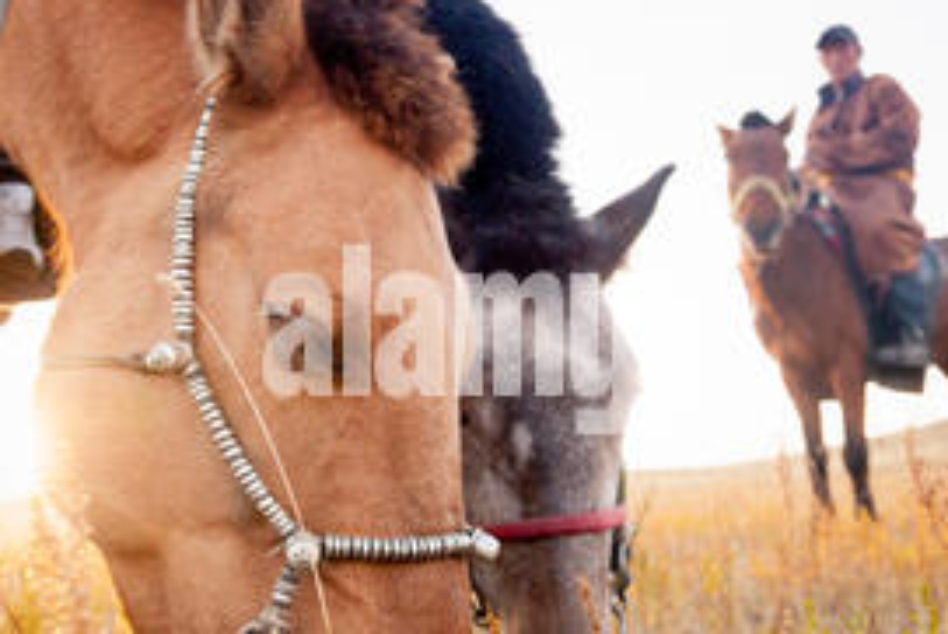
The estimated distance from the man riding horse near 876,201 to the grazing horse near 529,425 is 2.78 m.
